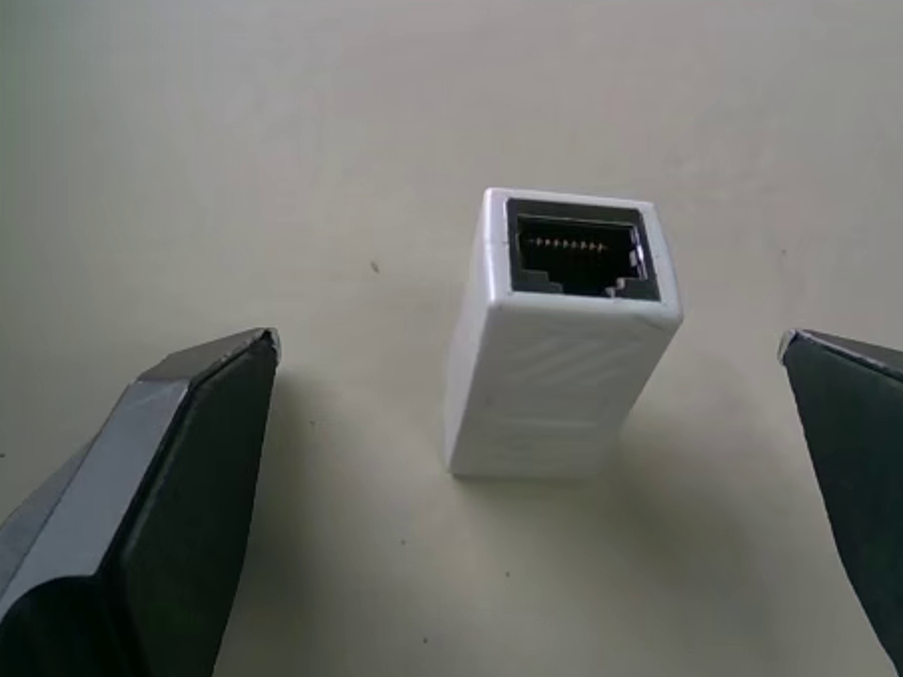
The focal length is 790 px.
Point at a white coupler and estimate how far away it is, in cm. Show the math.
Pixel: (560, 336)
Opposite edges: (457, 330), (666, 349)
Span in pixels = √((666 − 457)² + (349 − 330)²) = 210 px
Physical span ≈ 2.4 cm
Depth = focal length × physical span / span in pixels = 790 × 2.4 / 210 = 9.0 cm
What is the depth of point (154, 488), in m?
0.066
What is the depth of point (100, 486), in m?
0.065
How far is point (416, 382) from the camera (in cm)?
11.0
